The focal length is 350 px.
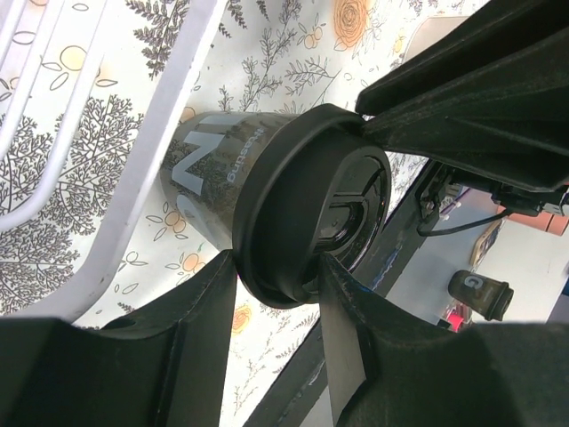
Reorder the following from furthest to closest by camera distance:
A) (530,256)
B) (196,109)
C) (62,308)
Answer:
(530,256) > (196,109) > (62,308)

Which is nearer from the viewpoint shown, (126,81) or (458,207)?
(126,81)

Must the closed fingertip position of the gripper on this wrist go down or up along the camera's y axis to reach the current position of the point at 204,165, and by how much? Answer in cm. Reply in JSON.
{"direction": "up", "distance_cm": 4.0}

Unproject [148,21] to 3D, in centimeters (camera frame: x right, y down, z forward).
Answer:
(-6.1, -9.2, 16.4)

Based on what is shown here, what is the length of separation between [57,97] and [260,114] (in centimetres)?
8.8

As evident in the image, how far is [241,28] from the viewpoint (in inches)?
7.83

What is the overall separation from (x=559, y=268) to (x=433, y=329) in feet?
8.676

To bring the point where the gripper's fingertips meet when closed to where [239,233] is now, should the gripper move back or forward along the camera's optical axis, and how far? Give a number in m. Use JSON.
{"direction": "back", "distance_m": 0.027}

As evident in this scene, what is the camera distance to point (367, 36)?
0.279m

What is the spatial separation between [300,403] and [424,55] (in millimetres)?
417

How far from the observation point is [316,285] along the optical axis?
137mm

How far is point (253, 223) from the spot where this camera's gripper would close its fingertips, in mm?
34

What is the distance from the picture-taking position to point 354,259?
161 millimetres

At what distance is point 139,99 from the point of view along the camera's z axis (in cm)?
17.3

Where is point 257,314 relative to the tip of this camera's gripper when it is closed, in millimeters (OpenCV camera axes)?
(-16, 67, 154)

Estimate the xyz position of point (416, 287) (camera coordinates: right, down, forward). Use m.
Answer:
(0.239, 0.122, 0.597)

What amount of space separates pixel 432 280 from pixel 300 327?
390 millimetres

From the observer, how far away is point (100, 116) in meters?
0.164

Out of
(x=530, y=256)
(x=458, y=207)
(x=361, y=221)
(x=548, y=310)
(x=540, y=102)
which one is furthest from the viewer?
(x=530, y=256)

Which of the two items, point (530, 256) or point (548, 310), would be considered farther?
point (530, 256)

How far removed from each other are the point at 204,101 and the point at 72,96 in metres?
0.068

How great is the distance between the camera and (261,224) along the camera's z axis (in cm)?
12.5

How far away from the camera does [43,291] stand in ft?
0.566

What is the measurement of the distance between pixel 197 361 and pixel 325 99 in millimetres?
234

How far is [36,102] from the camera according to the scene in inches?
5.69

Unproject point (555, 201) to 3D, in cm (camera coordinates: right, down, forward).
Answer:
(31.4, -1.7, 39.0)
